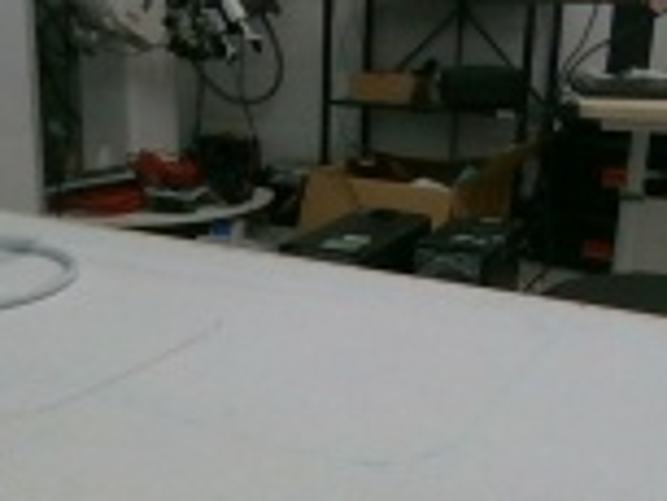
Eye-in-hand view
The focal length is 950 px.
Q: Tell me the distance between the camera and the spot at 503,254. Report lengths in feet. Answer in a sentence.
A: The depth is 6.5 ft.
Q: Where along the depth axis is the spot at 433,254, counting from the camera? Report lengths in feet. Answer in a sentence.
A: The depth is 6.2 ft.
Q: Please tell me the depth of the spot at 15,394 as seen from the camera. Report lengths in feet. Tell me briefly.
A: 1.1 ft.
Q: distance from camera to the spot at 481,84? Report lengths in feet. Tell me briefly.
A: Depth: 10.2 ft.
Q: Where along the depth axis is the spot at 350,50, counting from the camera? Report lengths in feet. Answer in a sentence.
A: Its depth is about 11.4 ft.
